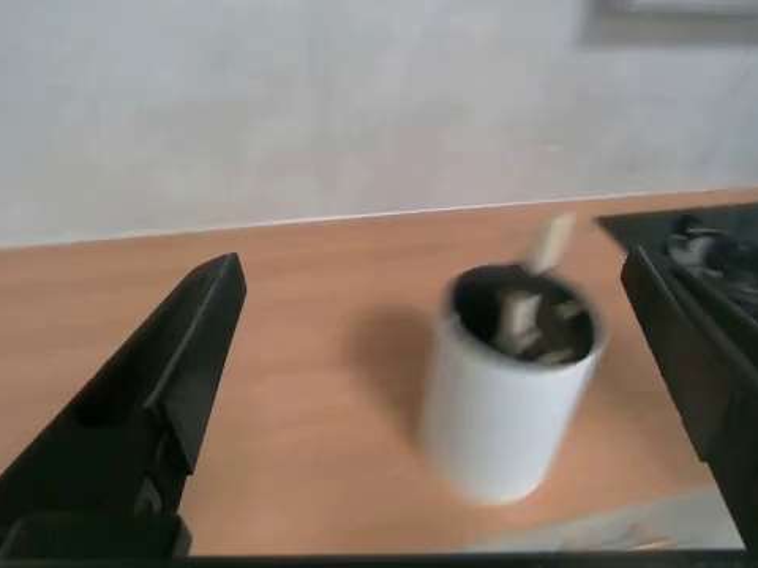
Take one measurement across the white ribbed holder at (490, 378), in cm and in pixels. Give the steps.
Real size ≈ 13.1 cm
Opposite edges: (435, 353), (571, 415)
Size in the image = √((571 - 435)² + (415 - 353)²) = 149 px
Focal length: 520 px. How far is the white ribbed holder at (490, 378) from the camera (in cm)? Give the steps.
Distance from the camera = focal length × real size / size in the image = 520 × 13.1 / 149 = 45.7 cm
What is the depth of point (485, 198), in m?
1.01
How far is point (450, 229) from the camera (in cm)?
92.7
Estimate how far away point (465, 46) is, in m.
0.81
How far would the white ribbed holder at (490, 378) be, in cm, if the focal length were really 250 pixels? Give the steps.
Distance from the camera = focal length × real size / size in the image = 250 × 13.1 / 149 = 22.0 cm
